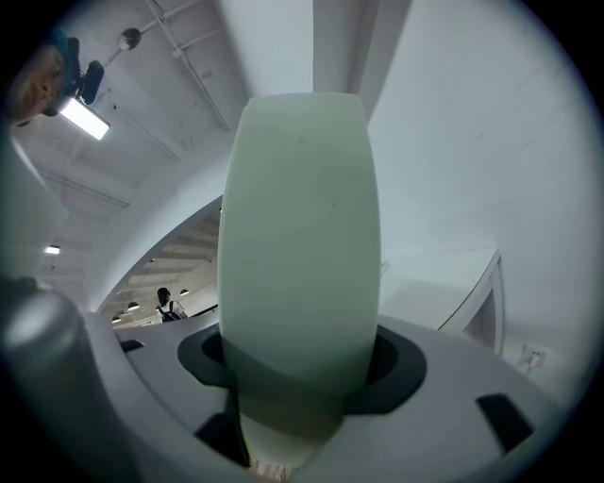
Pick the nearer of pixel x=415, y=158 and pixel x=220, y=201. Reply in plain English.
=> Looks like pixel x=415, y=158.
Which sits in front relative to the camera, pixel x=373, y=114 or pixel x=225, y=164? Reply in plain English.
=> Pixel x=373, y=114 sits closer.
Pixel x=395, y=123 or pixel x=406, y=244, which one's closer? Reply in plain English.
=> It's pixel x=395, y=123.
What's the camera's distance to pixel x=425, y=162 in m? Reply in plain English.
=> I'd estimate 0.327m.
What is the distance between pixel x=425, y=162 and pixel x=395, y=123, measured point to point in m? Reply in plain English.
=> Straight line: 0.159m.
